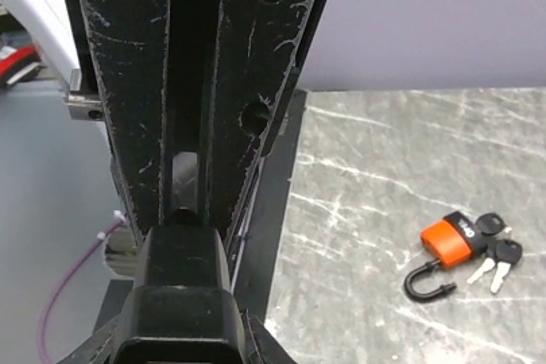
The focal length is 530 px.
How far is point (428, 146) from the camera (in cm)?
58.3
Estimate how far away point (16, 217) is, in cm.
65.0
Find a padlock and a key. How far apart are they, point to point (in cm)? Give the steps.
Padlock: at (453, 240), depth ≈ 48.3 cm
Key: at (507, 251), depth ≈ 47.6 cm
Offset in the image plane ≈ 4.7 cm
Depth offset = 48.3 − 47.6 = 0.7 cm
Total distance = √(offset in the image plane² + depth offset²) = √(4.7² + 0.7²) = 4.8 cm
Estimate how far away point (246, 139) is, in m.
0.14
